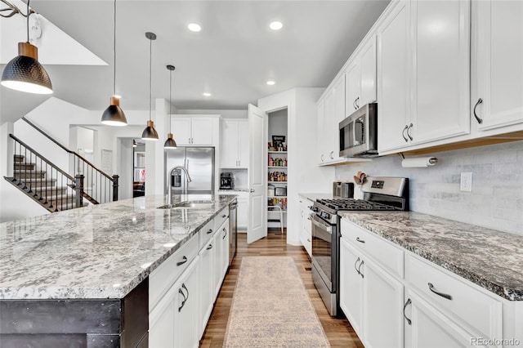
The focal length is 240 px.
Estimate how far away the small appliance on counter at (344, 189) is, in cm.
333.3
